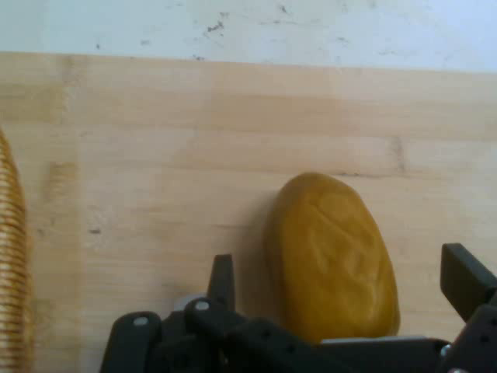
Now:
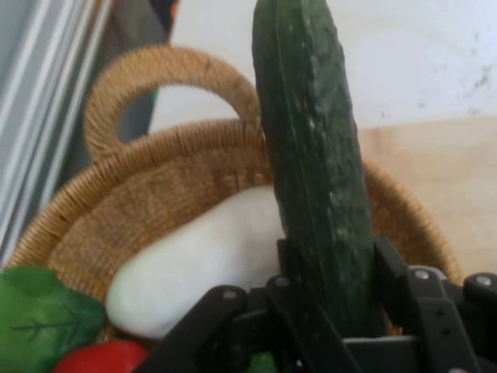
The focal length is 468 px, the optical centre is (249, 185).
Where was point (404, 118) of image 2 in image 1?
[120, 53]
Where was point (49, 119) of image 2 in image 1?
out of view
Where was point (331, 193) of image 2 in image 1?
out of view
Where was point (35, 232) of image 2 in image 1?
out of view
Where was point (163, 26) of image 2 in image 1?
out of view
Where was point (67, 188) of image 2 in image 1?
out of view
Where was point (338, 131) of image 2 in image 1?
out of view
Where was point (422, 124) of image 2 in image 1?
[126, 60]
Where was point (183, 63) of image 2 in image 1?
out of view
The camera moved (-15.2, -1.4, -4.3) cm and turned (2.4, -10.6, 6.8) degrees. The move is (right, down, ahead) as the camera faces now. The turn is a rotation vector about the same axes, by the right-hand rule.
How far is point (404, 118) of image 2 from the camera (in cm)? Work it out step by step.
Same point in image 1: (120, 53)
Lens distortion: small
Corrected for the turn = (120, 53) rotated by (-2.4, 10.6, -6.8) degrees = (198, 89)
Shift in x = 198 - 404 = -206 px
Pixels from centre = 198 - 249 = -51 px
Depth = (focal length * move right - pixels from centre * move ahead) / shift = (468 * (-15.2) - (-51) * (-4.3)) / (-206) = (-7113.6 - 219.3) / (-206) = -7332.9 / (-206) = 35.6 cm
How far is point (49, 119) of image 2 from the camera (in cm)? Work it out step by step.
Same point in image 1: out of view, so can't triangulate
Depth by eye: about 49.6 cm
